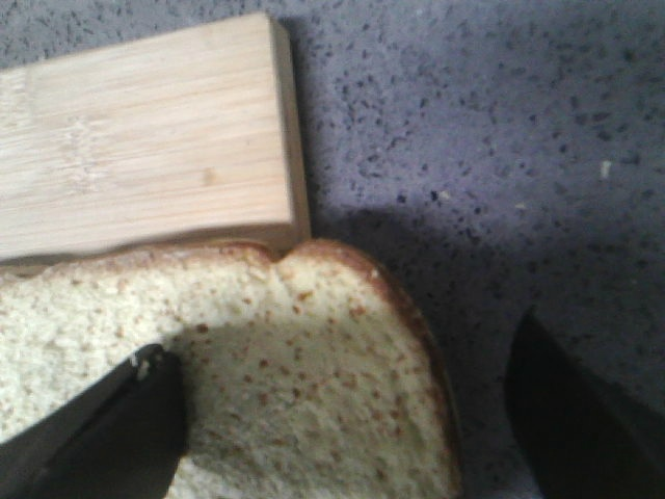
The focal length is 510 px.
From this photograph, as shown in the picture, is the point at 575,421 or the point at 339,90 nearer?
the point at 575,421

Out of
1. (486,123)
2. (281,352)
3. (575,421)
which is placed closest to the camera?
(575,421)

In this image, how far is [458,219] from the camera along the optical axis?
135mm

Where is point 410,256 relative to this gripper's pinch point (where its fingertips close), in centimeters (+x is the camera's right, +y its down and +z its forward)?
(1.9, -2.7, 2.0)

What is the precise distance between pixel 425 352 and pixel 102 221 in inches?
3.55

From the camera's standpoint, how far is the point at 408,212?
0.138 metres

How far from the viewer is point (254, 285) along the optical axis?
0.369ft

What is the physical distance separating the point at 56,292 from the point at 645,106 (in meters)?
0.149

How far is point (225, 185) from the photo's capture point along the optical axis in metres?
0.126

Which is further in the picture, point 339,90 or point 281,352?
point 339,90

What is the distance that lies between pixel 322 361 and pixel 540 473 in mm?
48

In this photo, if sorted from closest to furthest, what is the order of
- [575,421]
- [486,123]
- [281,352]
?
[575,421], [281,352], [486,123]

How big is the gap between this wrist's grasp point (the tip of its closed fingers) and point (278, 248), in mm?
33

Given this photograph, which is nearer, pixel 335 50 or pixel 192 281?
pixel 192 281

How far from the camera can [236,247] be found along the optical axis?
114 mm

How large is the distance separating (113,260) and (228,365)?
0.121 feet

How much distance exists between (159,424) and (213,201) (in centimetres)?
5.2

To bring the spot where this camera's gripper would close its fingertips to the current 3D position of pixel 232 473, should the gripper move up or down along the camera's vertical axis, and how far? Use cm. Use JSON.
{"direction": "down", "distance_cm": 2.1}

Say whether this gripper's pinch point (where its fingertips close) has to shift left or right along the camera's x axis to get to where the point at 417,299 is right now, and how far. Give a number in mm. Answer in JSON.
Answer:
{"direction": "right", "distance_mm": 21}

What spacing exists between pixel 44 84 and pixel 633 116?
0.153 m

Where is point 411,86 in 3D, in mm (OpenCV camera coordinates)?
(20, -41, 138)

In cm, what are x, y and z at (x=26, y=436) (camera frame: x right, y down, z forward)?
(-4.8, 3.0, 7.9)

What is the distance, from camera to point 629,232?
0.126m

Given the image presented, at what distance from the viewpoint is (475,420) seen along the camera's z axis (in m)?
0.133

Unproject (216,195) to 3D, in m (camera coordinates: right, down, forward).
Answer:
(-0.030, -0.011, 0.126)

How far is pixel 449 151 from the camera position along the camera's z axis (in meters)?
0.136

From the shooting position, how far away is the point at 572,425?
0.088 metres
